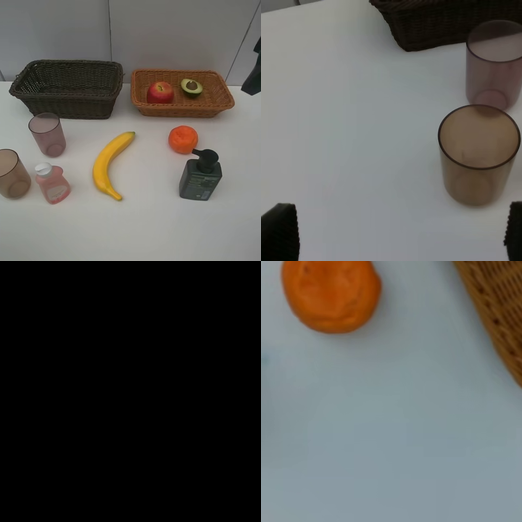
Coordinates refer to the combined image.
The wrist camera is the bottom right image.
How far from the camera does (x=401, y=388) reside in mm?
376

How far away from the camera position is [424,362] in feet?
1.241

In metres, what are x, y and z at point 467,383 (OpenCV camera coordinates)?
(0.068, -0.007, 0.390)

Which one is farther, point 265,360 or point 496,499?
point 496,499

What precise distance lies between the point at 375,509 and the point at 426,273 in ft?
0.681

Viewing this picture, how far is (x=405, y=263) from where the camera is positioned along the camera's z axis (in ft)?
1.189

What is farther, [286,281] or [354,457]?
[354,457]

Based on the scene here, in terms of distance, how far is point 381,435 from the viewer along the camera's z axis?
377mm

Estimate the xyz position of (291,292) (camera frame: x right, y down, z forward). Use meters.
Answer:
(-0.069, -0.069, 0.304)

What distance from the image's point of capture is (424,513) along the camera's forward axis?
15.60 inches

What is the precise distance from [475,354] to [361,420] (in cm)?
11.7

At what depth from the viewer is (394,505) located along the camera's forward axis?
15.31 inches

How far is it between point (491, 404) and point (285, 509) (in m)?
0.200

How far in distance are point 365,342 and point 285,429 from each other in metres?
0.096

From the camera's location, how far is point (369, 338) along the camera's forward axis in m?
0.364

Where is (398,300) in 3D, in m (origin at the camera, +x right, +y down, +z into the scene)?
(0.006, -0.077, 0.365)

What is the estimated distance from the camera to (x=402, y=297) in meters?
0.366

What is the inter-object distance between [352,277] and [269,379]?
110 millimetres

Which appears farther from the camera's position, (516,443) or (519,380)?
(516,443)

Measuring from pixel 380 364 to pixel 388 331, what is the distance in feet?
0.096

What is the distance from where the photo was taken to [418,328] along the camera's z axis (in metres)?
0.373
